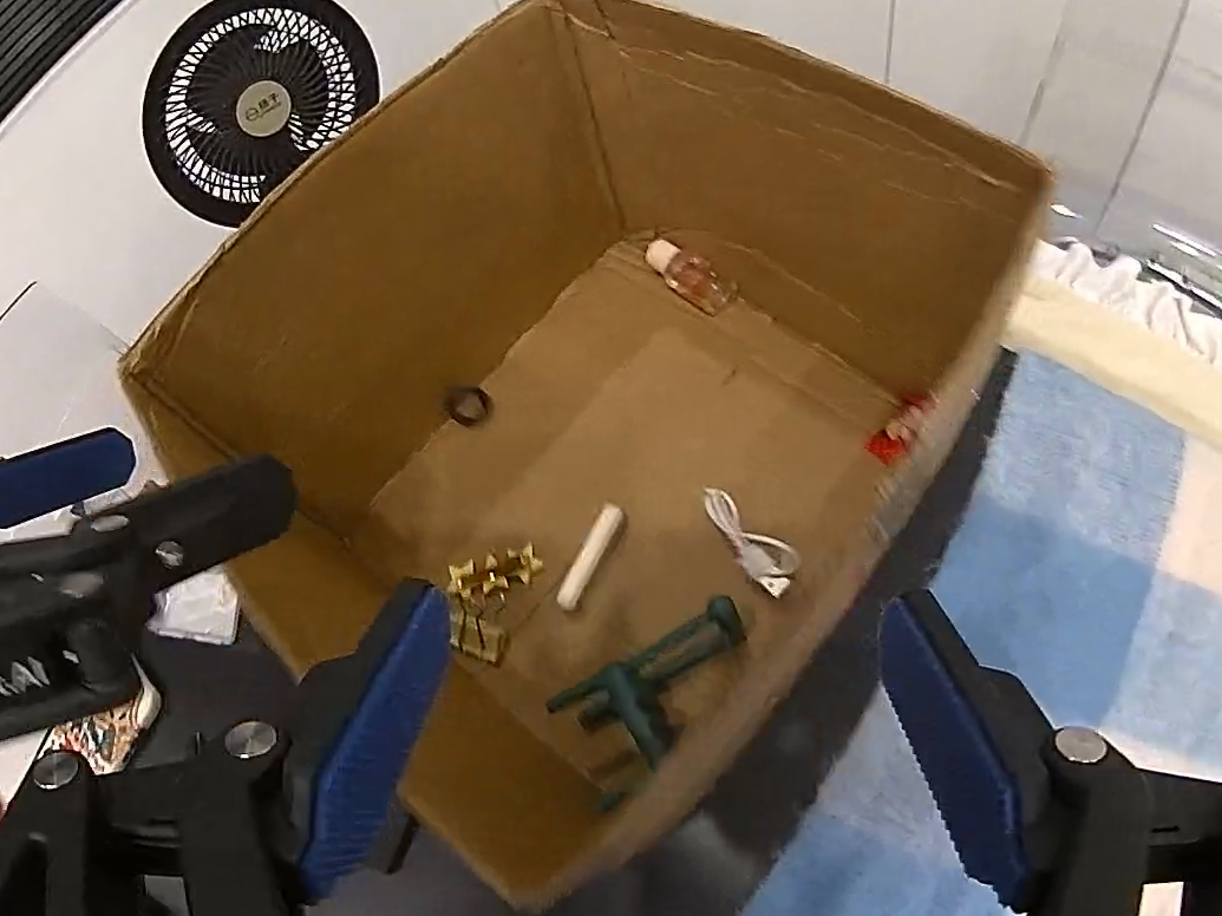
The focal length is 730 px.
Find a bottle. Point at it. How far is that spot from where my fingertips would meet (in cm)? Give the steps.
Where the fingertips would meet: pixel (666, 605), depth ≈ 12.9 cm
Bottle: pixel (687, 274), depth ≈ 46.0 cm
Ahead = object depth - fingertip depth = 46.0 - 12.9 = 33.1 cm
Right of the fingertips ≈ 1.6 cm
Down from the fingertips ≈ -12.0 cm
Distance = √(ahead² + right² + down²) = √(33.1² + 1.6² + (-12.0)²) = 35.2 cm
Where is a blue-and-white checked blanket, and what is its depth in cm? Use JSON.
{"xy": [1173, 604], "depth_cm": 33.0}
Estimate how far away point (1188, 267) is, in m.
0.740
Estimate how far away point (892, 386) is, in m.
0.407
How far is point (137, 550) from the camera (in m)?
0.098
